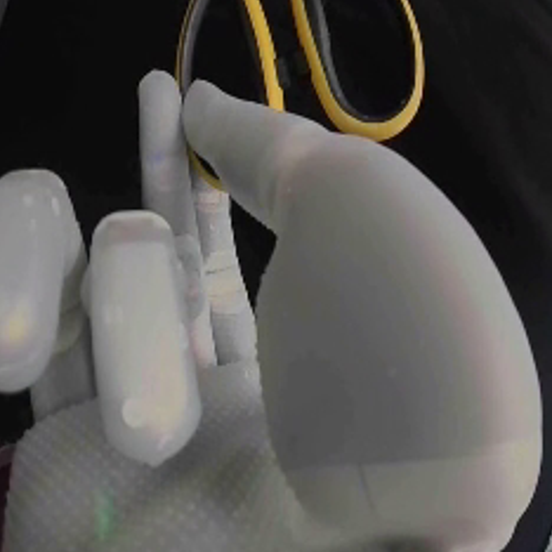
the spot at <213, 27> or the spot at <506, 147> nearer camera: spot at <213, 27>
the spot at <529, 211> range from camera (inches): 27.1
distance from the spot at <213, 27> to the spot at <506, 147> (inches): 28.1
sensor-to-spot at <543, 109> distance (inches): 26.5
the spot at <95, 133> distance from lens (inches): 17.3
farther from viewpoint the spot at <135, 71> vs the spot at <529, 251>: spot at <529, 251>
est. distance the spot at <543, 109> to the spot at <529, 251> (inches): 13.3
